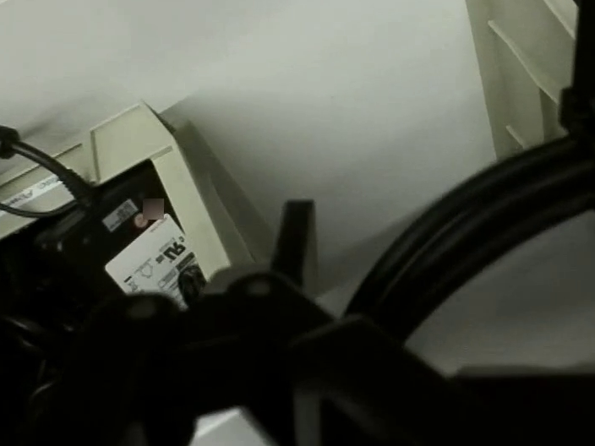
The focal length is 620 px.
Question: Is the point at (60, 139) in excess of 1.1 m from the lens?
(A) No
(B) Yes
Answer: A

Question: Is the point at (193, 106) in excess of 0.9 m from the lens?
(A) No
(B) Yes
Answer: A

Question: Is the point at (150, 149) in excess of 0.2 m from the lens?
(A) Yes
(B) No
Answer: A

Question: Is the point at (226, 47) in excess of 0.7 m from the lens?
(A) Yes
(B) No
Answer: B

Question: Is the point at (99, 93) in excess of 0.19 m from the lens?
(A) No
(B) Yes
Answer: B

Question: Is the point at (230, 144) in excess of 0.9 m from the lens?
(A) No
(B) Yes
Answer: A

